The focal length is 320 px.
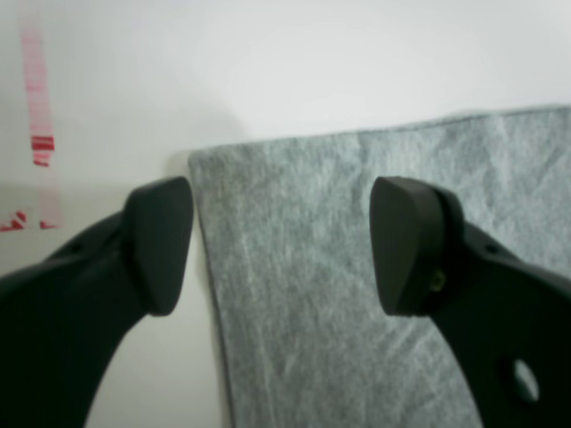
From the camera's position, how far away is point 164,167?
17.8cm

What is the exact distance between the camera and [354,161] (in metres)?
0.192

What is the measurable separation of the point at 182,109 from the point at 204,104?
1.2 cm

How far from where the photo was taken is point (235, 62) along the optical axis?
18.7 cm

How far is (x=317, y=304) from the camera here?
0.186 m

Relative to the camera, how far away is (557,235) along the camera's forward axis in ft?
0.689

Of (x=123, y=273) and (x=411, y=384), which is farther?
(x=411, y=384)

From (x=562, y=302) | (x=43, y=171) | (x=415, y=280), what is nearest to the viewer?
(x=562, y=302)

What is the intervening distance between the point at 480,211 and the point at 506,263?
159 millimetres

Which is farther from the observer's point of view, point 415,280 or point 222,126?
point 222,126

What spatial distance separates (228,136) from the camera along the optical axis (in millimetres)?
184

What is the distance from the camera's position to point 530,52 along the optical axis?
214 mm

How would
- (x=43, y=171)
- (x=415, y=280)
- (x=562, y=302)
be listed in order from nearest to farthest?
(x=562, y=302), (x=415, y=280), (x=43, y=171)

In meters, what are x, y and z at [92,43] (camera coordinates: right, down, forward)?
(-0.105, -0.093, 0.176)

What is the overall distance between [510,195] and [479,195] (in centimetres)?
2.3

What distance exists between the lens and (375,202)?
0.103 m

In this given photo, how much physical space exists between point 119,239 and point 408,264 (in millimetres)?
71

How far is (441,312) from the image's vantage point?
8.2 cm

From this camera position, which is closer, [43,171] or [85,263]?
[85,263]

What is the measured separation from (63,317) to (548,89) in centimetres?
28.8

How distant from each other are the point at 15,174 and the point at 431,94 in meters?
0.240

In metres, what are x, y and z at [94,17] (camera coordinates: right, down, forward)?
(-0.104, -0.108, 0.177)

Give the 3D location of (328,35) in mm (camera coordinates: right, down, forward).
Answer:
(26, -108, 195)
